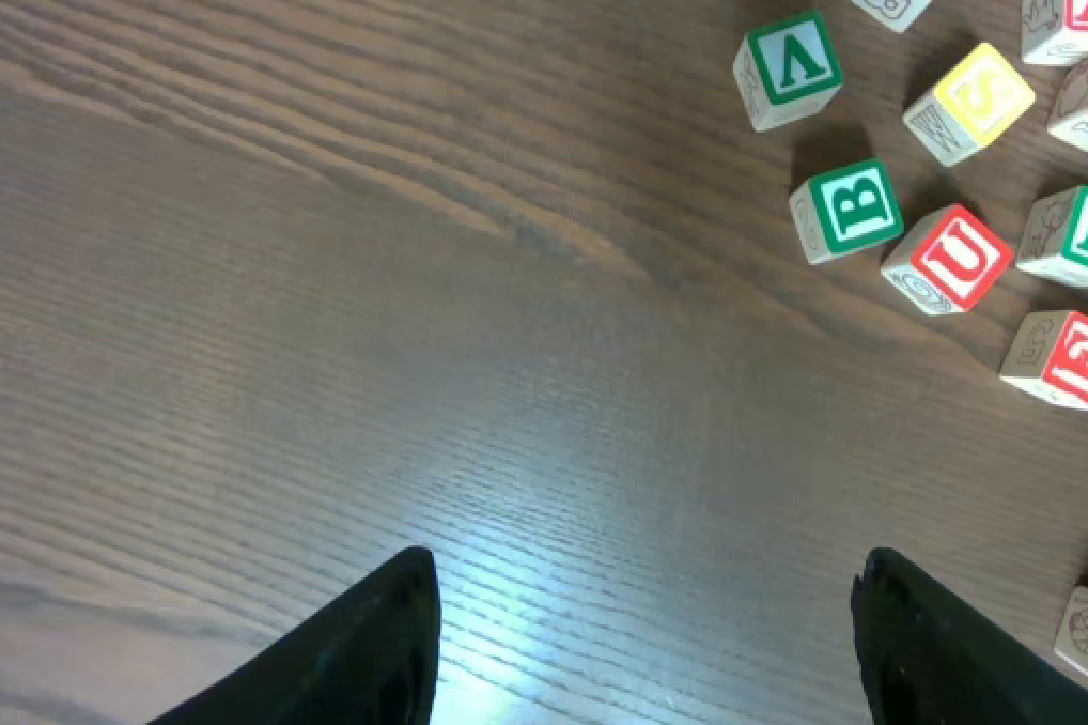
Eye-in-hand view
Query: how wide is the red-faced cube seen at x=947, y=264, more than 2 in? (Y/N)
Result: N
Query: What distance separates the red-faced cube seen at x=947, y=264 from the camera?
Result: approximately 0.259 m
